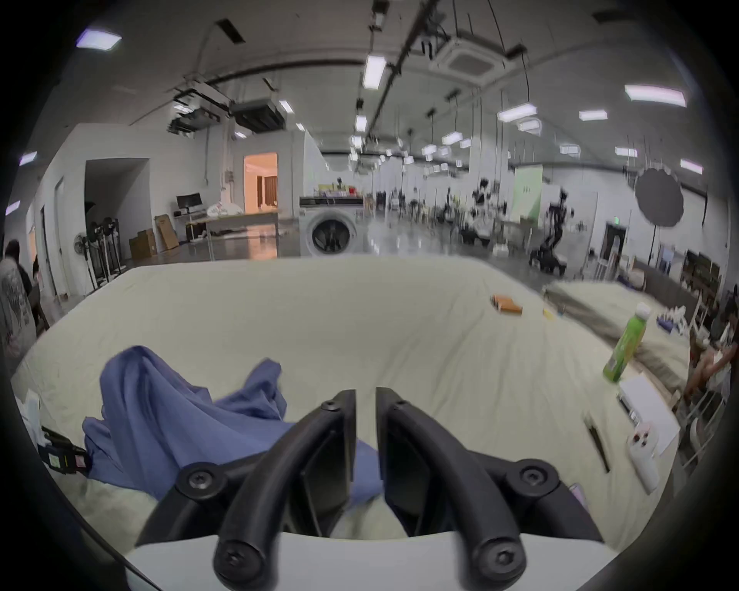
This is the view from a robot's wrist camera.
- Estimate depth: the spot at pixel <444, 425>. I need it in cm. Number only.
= 24.2
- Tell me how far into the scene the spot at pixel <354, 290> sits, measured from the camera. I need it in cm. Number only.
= 61.2
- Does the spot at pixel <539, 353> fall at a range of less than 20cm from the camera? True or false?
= false
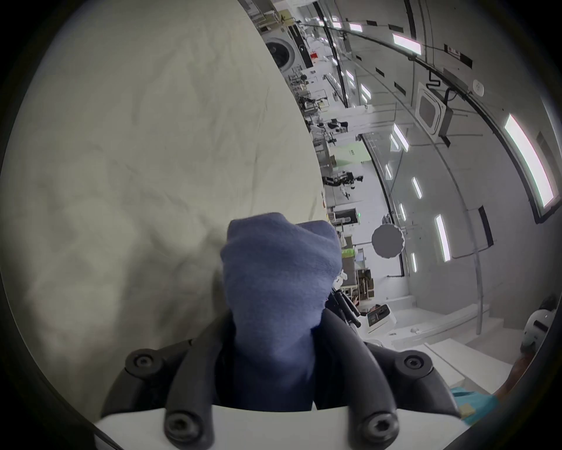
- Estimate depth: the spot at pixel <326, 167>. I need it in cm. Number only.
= 540.4
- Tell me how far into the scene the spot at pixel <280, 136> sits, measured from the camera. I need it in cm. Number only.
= 35.1
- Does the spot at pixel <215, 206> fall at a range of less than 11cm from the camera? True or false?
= false
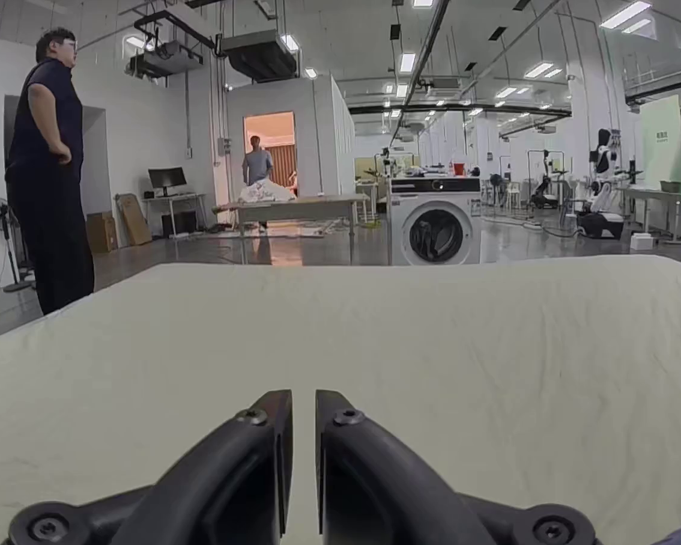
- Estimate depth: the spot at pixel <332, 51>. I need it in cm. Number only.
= 808.8
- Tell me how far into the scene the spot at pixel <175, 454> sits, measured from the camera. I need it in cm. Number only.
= 31.6
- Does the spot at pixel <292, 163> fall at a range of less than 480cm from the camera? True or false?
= false
